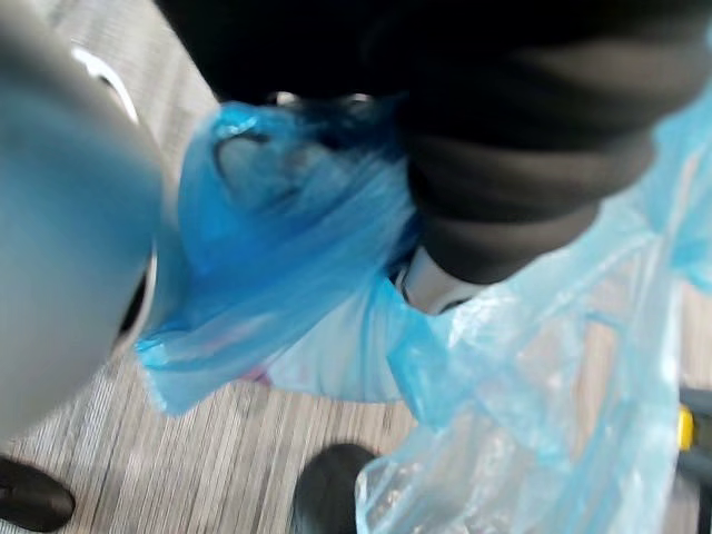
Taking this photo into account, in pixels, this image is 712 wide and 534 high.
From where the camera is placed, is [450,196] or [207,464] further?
[207,464]

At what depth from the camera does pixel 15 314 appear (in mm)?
63

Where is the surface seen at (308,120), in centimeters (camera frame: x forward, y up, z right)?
(8.4, 3.9, -1.5)

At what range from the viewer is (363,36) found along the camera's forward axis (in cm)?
5.6

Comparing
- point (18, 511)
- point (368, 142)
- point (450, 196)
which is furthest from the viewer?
point (18, 511)

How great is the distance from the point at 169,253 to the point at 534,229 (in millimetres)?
106

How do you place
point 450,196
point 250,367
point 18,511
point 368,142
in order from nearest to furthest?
point 450,196, point 368,142, point 250,367, point 18,511

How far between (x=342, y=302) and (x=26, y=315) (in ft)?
0.247

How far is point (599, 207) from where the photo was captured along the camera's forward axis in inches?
2.66

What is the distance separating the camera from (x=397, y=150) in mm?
83

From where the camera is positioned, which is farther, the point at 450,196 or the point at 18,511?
the point at 18,511

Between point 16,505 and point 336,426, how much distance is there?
0.454 metres

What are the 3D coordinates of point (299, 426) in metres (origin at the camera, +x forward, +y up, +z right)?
(0.607, -0.272, -0.122)

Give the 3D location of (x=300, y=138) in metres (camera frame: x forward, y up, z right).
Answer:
(0.085, 0.035, -0.017)

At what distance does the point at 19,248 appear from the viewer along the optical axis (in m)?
0.060

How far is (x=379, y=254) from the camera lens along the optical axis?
9.8cm

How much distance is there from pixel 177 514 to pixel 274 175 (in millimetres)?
636

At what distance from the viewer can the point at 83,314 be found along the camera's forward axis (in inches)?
3.13

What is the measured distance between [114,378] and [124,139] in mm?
544

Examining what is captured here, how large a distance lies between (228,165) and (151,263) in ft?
0.135

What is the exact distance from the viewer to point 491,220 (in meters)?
0.064

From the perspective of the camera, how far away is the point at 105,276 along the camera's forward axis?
0.082 metres

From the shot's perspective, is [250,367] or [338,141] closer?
[338,141]
